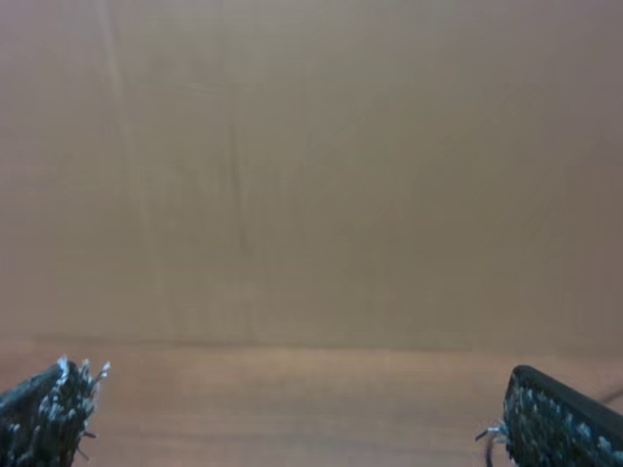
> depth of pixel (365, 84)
approx. 48.1 centimetres
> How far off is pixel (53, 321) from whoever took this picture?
approx. 69.2 centimetres
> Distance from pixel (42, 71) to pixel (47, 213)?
approx. 19.9 centimetres
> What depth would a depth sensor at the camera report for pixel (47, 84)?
approx. 50.6 centimetres
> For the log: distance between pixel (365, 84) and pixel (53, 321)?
approx. 62.3 centimetres
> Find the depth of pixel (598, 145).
approx. 49.7 centimetres
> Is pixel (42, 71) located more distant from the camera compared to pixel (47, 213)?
no
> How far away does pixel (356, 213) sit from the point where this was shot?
approx. 56.3 centimetres
